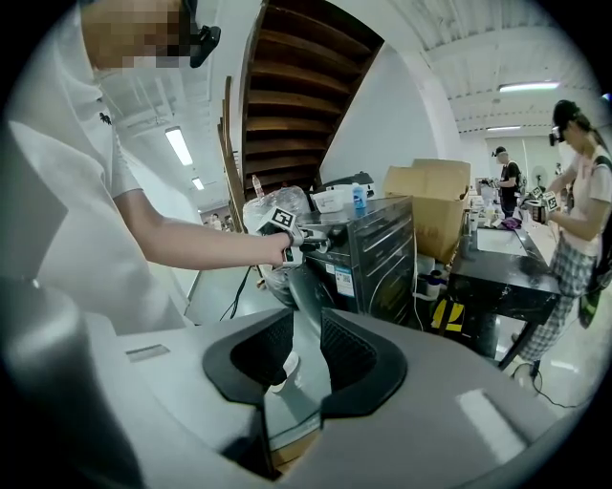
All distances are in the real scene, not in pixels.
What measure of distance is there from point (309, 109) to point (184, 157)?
2164 millimetres

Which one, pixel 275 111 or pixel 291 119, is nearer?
pixel 275 111

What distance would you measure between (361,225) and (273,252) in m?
0.266

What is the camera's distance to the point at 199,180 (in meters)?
3.212

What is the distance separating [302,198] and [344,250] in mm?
987

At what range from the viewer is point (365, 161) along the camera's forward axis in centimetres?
161.2

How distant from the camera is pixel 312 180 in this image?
97.81 inches

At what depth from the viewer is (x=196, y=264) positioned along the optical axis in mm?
242

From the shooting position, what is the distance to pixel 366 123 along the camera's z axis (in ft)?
4.491

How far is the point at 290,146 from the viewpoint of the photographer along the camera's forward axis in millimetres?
1636

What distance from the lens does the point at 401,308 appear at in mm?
692

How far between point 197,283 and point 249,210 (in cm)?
224.3

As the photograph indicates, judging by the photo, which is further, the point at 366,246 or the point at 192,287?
the point at 192,287

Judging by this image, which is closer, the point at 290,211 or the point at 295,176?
the point at 290,211

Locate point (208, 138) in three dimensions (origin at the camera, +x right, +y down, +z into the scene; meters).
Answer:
(-1.757, -1.833, 1.987)

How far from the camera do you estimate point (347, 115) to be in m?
1.476

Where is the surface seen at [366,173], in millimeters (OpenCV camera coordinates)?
(661, -731, 1443)
